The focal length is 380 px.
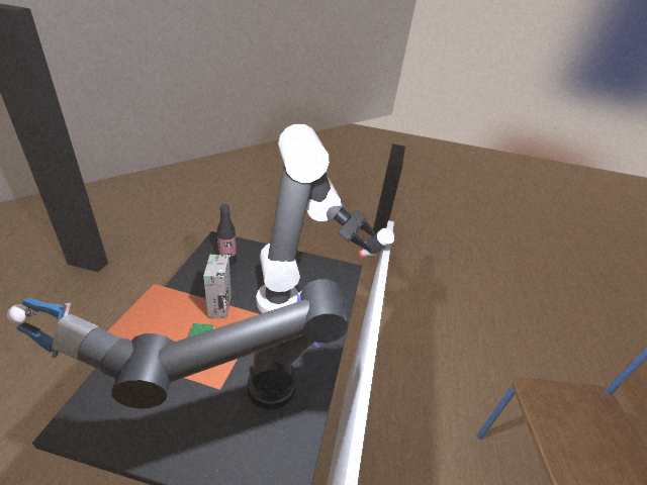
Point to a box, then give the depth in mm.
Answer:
[217, 286], 1062 mm

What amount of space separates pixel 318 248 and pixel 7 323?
1.93 m

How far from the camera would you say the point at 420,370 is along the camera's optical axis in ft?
6.87

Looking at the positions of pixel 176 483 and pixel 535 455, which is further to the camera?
pixel 535 455

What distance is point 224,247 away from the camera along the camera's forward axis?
128.5 cm

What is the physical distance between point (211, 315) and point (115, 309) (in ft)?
4.60

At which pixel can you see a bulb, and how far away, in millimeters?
(20, 313), 724 millimeters

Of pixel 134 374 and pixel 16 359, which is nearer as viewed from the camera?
pixel 134 374

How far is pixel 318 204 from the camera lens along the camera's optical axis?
3.622ft

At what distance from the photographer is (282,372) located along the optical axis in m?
0.86

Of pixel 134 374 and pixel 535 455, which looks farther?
pixel 535 455

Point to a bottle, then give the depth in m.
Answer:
(226, 234), 1.257 m

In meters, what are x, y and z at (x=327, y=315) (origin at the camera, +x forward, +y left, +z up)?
(0.756, -0.007, -0.147)

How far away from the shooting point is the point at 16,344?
1.96 metres

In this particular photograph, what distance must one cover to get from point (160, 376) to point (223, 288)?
40.5 cm

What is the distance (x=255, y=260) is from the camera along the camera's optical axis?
1.38 meters

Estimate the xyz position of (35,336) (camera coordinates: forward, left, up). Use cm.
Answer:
(73.1, 55.8, -18.3)

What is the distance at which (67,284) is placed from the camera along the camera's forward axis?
91.48 inches

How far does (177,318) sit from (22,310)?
0.43 m

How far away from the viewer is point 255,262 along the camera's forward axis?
1369 mm
